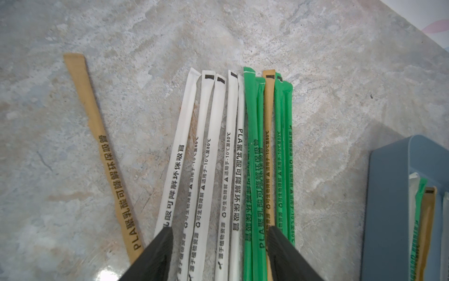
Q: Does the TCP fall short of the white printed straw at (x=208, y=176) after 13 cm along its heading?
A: No.
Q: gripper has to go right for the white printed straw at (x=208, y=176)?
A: No.
